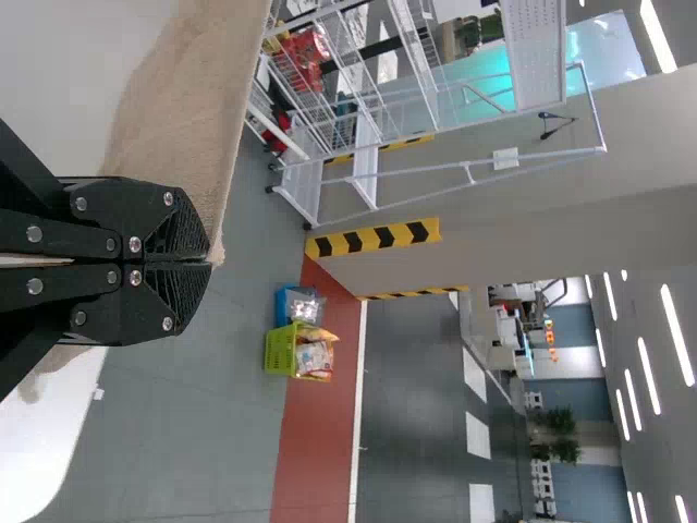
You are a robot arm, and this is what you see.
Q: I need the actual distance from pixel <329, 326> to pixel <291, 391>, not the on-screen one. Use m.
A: About 0.58 meters
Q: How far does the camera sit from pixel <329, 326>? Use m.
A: About 2.71 meters
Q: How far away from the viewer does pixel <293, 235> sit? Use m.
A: About 2.46 meters
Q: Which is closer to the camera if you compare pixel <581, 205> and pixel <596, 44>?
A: Pixel <581, 205>
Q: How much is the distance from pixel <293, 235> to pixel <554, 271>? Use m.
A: About 1.55 meters
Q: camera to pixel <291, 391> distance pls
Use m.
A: About 2.22 meters
